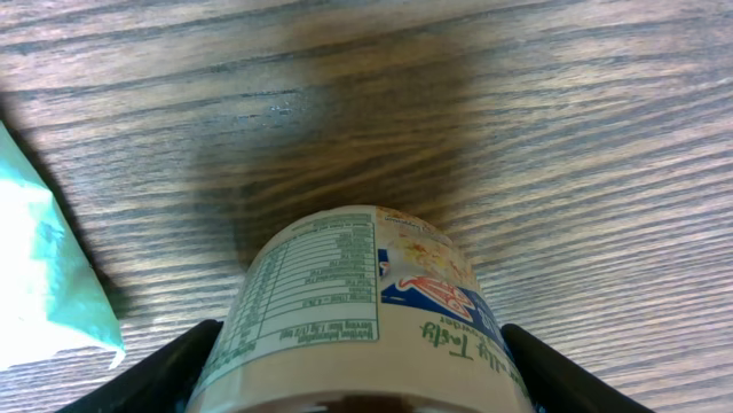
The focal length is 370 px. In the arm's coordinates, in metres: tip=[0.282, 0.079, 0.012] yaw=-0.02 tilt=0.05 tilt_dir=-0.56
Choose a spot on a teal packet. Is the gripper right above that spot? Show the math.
Teal packet: at (57, 316)
Spot straight below the gripper: (360, 292)
Gap right in the image ≈ -0.077 m
Gap up in the image ≈ 0.006 m, after correcting for the viewing angle (in raw pixels, the point is below the landing spot)
Image right, in the arm's axes = (cos(yaw), sin(yaw)) = (cos(-0.02), sin(-0.02)) = (1.000, -0.020)
Image up, in the arm's axes = (-sin(yaw), cos(yaw)) = (0.020, 1.000)
Move = gap right × image right + gap up × image up = -0.077 × (1.000, -0.020) + 0.006 × (0.020, 1.000) = (-0.077, 0.008) m
Goal = tip + move = (0.282, 0.079) + (-0.077, 0.008) = (0.205, 0.087) m
Distance to move = √((-0.077)² + 0.008²) = 0.077 m
Lined up (within 0.02 m)? 0.077 ≥ 0.02, so no
